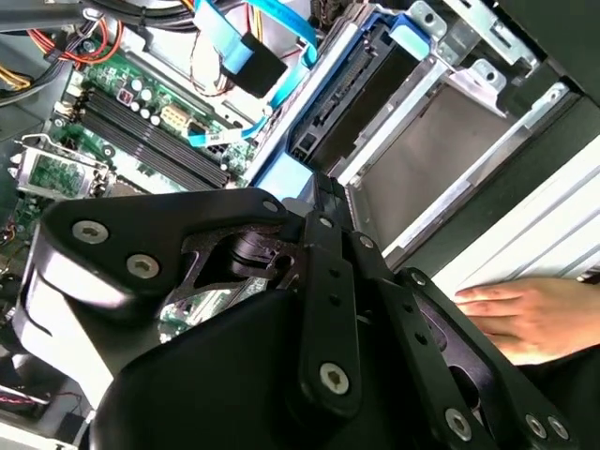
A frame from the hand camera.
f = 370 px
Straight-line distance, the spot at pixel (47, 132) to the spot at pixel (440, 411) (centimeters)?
37.1 cm
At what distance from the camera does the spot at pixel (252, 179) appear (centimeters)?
19.2 cm
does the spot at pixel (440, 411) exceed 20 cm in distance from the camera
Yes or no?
no
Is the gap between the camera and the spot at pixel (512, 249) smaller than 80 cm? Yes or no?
yes
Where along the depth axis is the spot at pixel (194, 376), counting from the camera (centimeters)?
6.1 cm
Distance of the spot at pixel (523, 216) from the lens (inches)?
14.5 in
